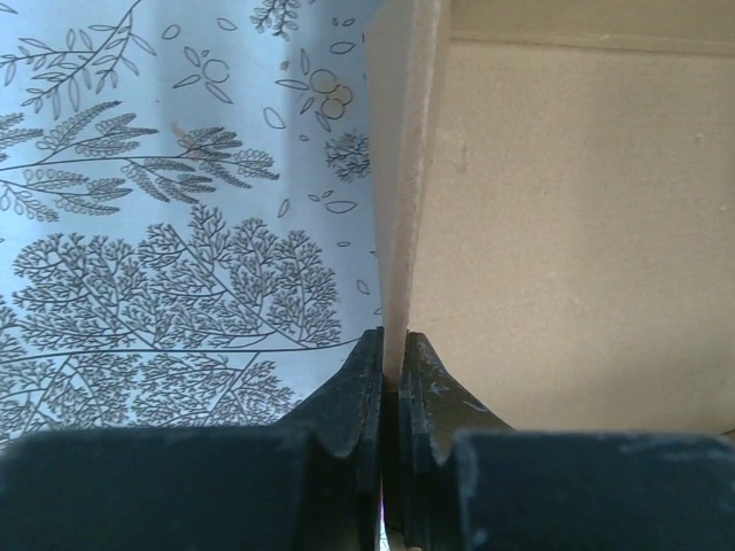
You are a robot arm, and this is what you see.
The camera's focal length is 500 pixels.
**Question:** Camera-wise, the point at (631, 425) or the point at (13, 114), which is closer? Answer in a sentence.
**Answer:** The point at (13, 114) is in front.

**Question:** Camera-wise, the point at (526, 86) or the point at (283, 365), which is closer? Answer in a sentence.
**Answer:** The point at (526, 86) is in front.

**Question:** At what distance from the camera does the point at (307, 162) appear? Tell me briefly.
**Answer:** 0.183 m, roughly.

**Question:** Checking: how far is the point at (566, 117) from my camera right now? Tell me briefly.
**Answer:** 0.160 m from the camera.

**Question:** Measure how far the point at (526, 86) and the point at (209, 54) are from each other. Tell me briefly.
**Answer:** roughly 0.107 m

**Question:** I need to know: is the point at (209, 54) over 0.2 m from the camera?
**Answer:** nope

**Question:** What's the as-the-crow-flies distance from the point at (566, 117) to the point at (631, 425)? Tell me briefly.
**Answer:** Just about 0.126 m.

